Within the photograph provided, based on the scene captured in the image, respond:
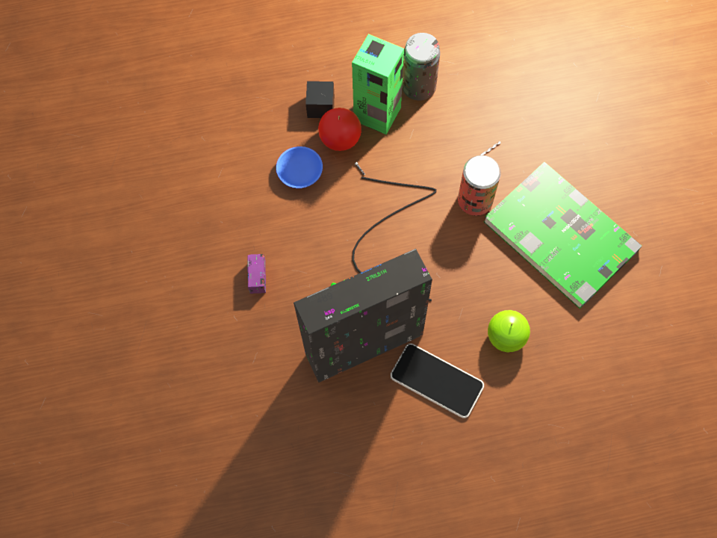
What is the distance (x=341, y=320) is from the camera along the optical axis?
54.73 inches

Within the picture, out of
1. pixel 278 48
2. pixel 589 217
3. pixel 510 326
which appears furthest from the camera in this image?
pixel 278 48

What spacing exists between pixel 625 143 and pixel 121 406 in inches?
41.47

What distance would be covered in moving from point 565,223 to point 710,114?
15.29 inches

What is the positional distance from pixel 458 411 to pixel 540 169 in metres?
0.484

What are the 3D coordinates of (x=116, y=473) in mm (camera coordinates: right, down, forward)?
(-408, 345, 1592)

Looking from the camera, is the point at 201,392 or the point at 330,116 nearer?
the point at 201,392

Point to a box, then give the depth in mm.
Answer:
[364, 314], 1418 mm

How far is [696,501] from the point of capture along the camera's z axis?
5.126ft

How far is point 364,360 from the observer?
164.7 centimetres

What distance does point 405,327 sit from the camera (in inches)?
62.19

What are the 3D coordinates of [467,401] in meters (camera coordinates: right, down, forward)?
(0.187, 0.228, 1.620)

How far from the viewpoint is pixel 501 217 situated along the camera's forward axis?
5.667 feet

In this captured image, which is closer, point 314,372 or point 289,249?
point 314,372

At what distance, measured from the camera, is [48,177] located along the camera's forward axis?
5.892 feet

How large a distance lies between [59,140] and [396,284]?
31.76 inches

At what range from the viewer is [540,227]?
1.719 metres

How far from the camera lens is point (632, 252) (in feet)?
5.576
